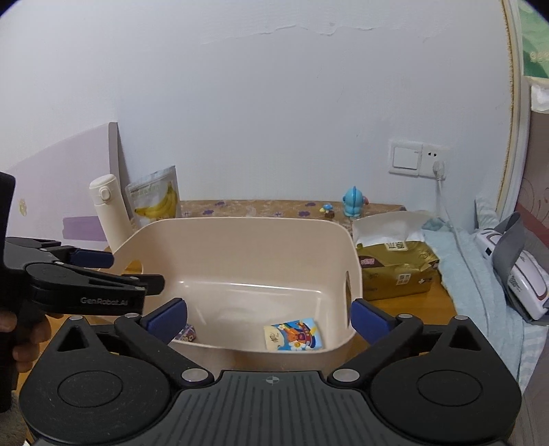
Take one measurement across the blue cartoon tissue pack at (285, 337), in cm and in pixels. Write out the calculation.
True size ~ 6.5 cm
Edge pixels: (265, 341), (319, 333)
Size in the image = sqrt((319 - 265)**2 + (341 - 333)**2) = 55 px
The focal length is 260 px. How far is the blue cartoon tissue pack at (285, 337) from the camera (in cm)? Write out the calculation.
Depth = focal length * true size / size in the image = 260 * 6.5 / 55 = 30.7 cm
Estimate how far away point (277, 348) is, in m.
0.279
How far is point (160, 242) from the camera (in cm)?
38.2
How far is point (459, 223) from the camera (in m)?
0.628
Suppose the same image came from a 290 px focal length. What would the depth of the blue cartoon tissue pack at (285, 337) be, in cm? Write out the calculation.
Depth = focal length * true size / size in the image = 290 * 6.5 / 55 = 34.3 cm
